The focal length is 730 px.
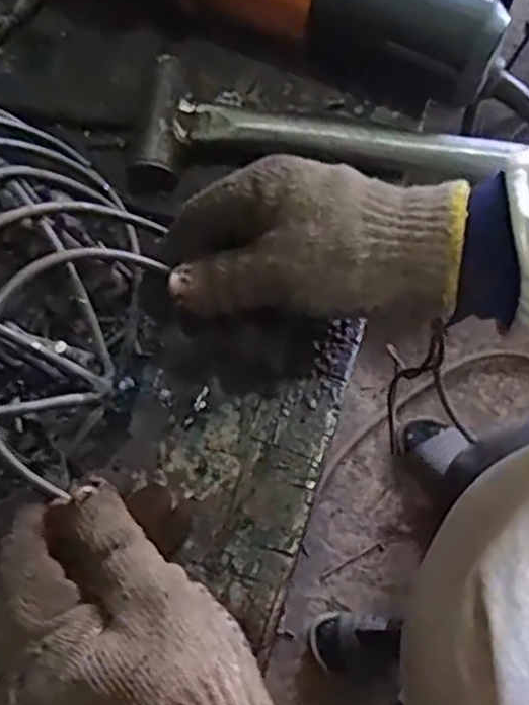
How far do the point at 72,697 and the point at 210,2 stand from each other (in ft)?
1.259

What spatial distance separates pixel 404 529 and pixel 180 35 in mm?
962

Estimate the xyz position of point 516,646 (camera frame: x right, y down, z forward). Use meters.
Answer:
(0.089, 0.105, 0.251)

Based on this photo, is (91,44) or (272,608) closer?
(272,608)

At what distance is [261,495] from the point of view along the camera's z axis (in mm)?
379

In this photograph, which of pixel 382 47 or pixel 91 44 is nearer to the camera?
pixel 382 47

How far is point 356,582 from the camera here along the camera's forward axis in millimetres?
1213

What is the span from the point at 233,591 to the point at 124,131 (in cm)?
28.1

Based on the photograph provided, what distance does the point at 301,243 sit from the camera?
316mm

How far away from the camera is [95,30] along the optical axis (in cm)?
47.5

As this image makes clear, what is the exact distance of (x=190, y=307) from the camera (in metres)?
0.334

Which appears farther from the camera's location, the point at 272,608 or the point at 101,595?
the point at 272,608

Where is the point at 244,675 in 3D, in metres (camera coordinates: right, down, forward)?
(-0.008, 0.127, 0.282)

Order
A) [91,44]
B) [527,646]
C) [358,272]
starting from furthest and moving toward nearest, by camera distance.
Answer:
[91,44] > [358,272] > [527,646]

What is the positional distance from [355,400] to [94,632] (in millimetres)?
1043

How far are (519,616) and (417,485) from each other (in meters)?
1.024

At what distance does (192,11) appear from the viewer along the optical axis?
456mm

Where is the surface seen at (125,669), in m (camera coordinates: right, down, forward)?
(-0.052, 0.119, 0.271)

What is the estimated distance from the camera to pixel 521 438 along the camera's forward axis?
1.220 meters

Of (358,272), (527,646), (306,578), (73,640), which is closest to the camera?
(527,646)

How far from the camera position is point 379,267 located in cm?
31.7

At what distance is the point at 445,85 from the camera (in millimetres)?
415

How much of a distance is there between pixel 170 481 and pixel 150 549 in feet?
0.283
